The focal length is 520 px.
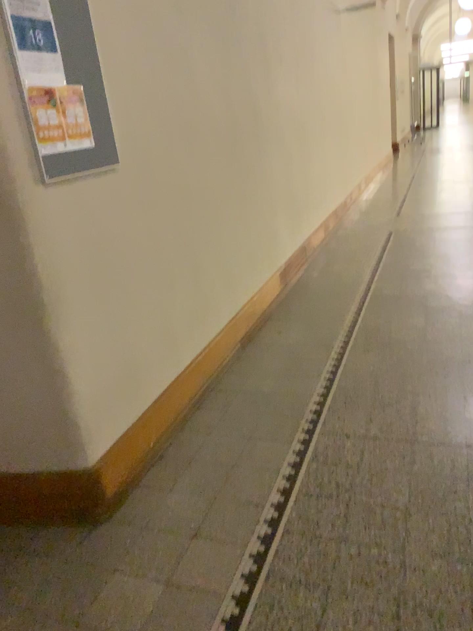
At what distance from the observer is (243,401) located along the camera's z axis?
2744 mm

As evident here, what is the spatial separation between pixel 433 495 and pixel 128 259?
4.90 ft

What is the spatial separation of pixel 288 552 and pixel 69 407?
90 cm

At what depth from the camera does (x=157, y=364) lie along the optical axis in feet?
7.88

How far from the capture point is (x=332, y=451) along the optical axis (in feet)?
7.35

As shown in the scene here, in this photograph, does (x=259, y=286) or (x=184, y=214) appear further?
(x=259, y=286)

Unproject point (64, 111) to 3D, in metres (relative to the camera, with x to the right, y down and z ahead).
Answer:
(-0.58, -0.67, 1.77)

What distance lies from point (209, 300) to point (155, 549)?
4.77ft

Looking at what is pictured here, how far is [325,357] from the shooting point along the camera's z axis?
3.11 metres

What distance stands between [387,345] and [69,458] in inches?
78.8

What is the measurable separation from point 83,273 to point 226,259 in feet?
4.60

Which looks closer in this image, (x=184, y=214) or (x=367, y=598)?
(x=367, y=598)

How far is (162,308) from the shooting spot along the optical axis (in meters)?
2.43

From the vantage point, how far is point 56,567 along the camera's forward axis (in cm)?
181

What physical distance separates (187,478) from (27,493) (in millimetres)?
621

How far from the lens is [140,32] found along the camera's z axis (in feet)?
7.25

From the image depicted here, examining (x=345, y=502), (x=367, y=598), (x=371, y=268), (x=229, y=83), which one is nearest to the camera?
(x=367, y=598)

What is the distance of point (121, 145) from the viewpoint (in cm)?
210

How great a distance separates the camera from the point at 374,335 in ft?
10.9

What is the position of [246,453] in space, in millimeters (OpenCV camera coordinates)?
(48, 639, 2301)

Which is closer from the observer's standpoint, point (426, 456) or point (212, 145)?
point (426, 456)

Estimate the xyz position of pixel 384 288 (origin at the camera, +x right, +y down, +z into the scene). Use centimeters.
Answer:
(118, -16, 414)

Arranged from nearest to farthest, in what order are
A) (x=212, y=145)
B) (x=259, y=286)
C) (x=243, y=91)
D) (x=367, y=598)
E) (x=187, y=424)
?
1. (x=367, y=598)
2. (x=187, y=424)
3. (x=212, y=145)
4. (x=243, y=91)
5. (x=259, y=286)
